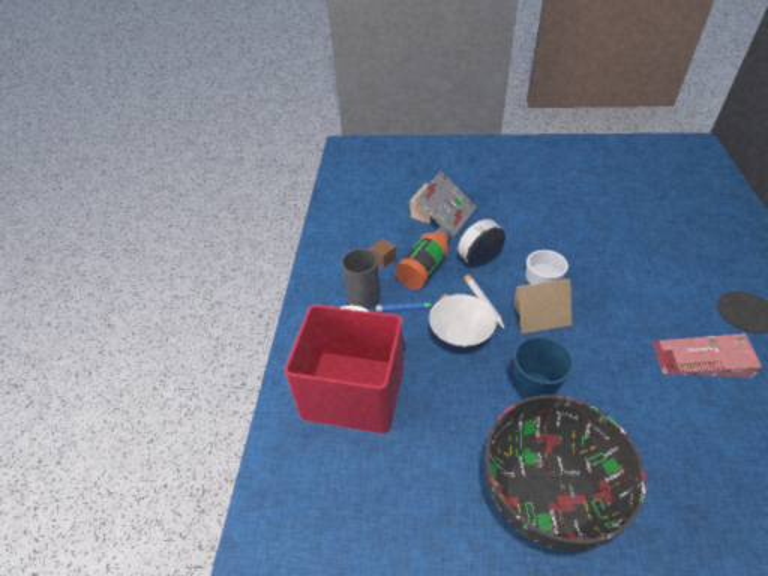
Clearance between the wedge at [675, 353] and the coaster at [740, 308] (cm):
3.4
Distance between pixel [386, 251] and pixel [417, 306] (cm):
12.8
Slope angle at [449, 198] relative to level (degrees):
37
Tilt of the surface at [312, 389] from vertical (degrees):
0
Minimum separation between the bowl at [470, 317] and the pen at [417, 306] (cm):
4.3
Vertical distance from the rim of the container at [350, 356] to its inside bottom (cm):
11.4
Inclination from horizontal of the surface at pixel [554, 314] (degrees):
59
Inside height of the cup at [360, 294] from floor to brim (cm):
8.8
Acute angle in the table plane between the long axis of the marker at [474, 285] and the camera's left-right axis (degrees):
68
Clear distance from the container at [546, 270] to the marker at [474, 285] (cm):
9.0
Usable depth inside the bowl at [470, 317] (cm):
3.7
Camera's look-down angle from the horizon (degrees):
47
